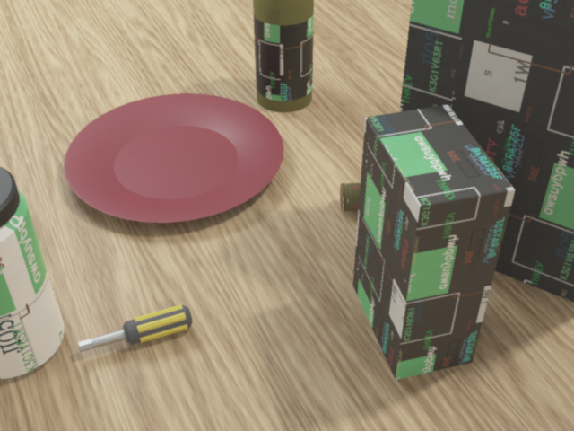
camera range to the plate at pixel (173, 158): 74.6 centimetres
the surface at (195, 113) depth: 79.7 centimetres
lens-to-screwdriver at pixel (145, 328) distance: 56.0 centimetres
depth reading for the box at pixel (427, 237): 45.4 centimetres
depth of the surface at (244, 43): 93.6 centimetres
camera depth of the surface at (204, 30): 96.2 centimetres
